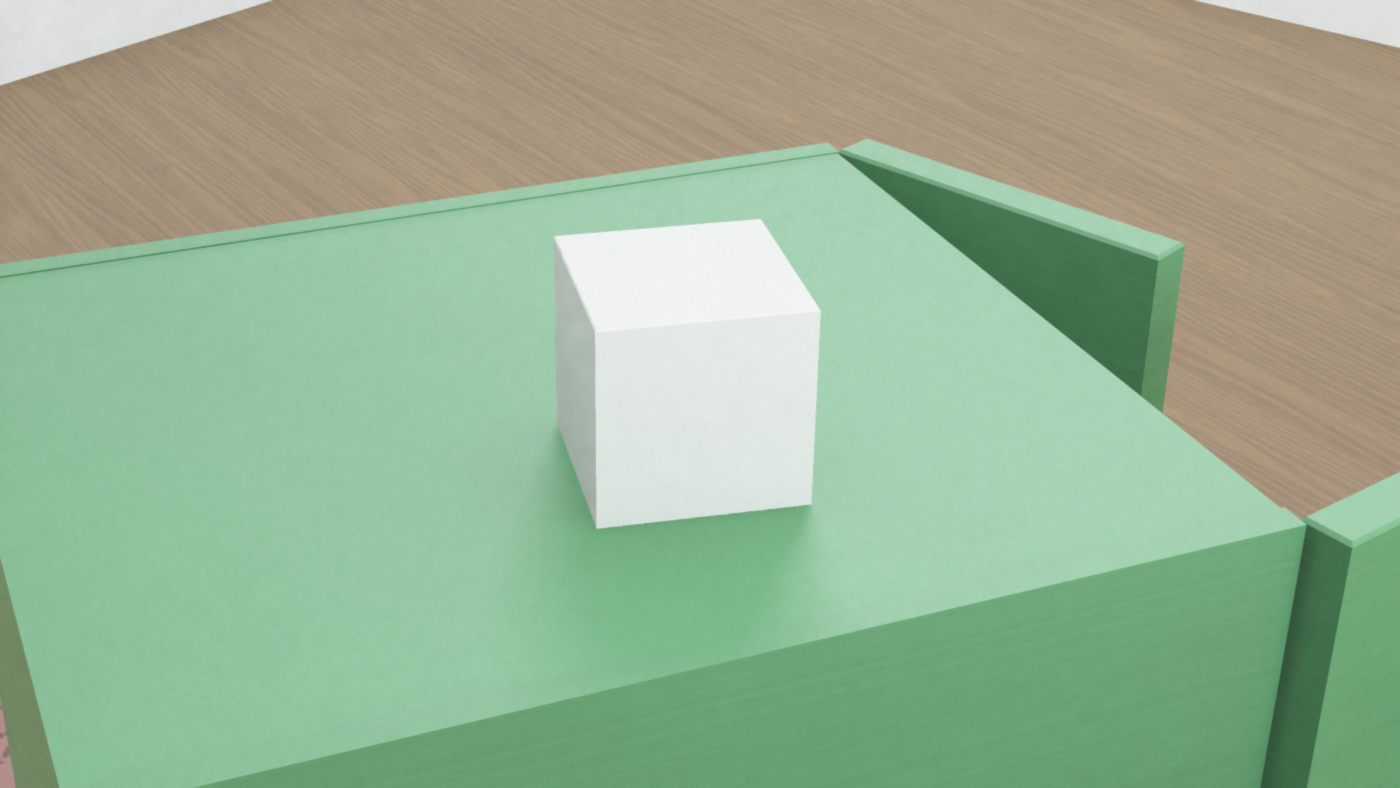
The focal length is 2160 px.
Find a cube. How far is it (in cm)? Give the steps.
Location: (685, 372)
Edges: (677, 226), (701, 516)
Span in pixels = √((701 − 677)² + (516 − 226)²) = 291 px
True span ≈ 6.5 cm
Distance = focal length × true span ÷ span in pixels = 2160 × 6.5 ÷ 291 = 48.2 cm
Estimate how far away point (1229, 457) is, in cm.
232.1
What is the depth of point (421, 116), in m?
3.165
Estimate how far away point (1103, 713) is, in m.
0.464
